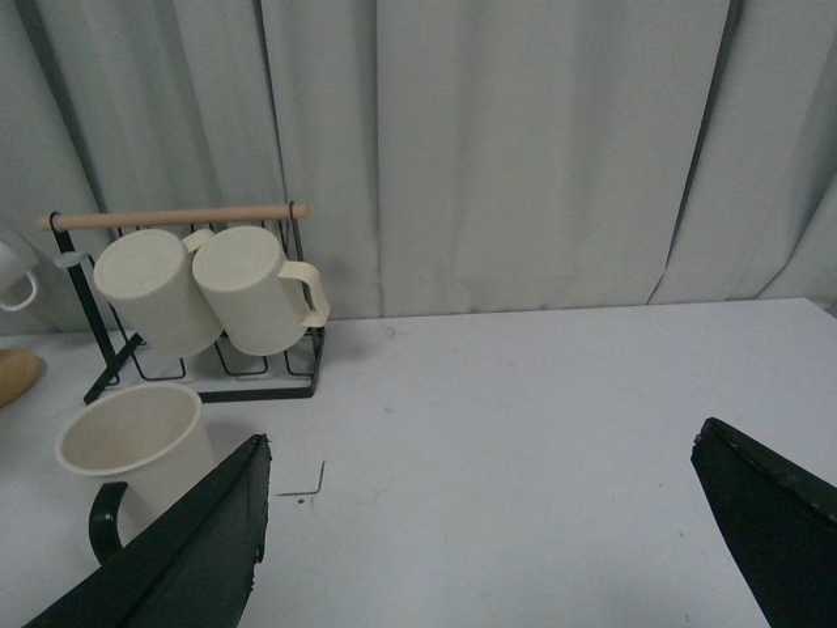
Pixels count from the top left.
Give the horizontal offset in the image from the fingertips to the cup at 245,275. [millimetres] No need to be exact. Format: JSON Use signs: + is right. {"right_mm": -150}
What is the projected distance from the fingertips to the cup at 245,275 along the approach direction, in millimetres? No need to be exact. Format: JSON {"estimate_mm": 307}
